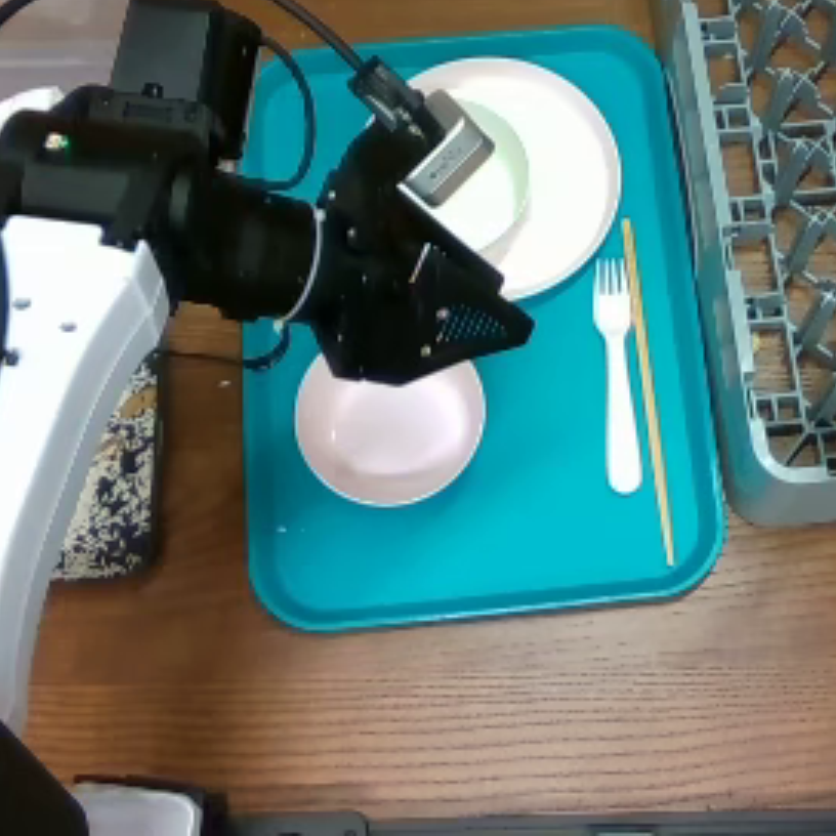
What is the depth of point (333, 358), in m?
0.637
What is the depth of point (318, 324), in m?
0.648
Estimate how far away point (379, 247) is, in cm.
61.8
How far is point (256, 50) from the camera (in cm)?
63.3
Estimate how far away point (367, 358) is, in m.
0.630
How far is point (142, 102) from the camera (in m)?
0.587
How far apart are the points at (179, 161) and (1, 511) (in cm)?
15.1
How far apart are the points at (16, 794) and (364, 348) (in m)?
0.257
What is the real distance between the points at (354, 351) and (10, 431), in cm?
19.2
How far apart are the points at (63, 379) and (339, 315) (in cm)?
18.4
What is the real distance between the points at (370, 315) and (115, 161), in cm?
14.2
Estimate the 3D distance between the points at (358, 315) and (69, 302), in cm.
15.9
